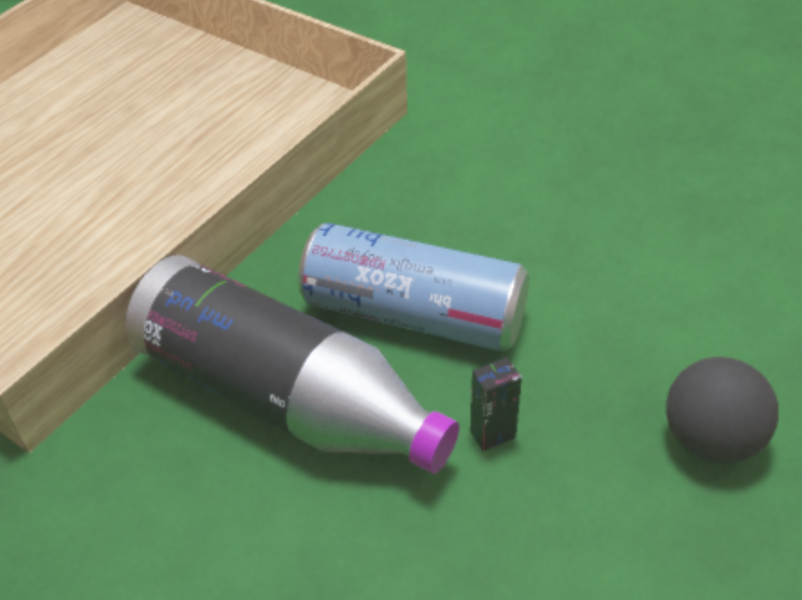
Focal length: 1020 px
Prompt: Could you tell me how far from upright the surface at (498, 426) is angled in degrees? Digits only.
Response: 0

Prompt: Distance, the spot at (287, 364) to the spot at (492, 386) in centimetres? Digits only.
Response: 10.9

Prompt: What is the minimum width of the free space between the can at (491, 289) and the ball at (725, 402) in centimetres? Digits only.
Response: 9.2

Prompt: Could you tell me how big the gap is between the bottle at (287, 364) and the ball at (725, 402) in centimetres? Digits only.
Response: 11.2

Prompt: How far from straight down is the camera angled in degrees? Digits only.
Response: 43

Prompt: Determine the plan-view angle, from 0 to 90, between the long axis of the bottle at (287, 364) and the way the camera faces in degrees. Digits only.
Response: 56

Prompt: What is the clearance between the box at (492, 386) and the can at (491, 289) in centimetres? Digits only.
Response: 3.6

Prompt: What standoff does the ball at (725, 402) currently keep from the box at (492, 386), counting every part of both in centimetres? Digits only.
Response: 7.9

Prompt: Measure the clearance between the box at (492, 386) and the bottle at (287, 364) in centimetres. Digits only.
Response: 1.5

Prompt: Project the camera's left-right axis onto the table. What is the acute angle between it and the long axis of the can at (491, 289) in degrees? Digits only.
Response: 19

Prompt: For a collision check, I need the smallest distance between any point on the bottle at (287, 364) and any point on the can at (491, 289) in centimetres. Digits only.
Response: 2.3

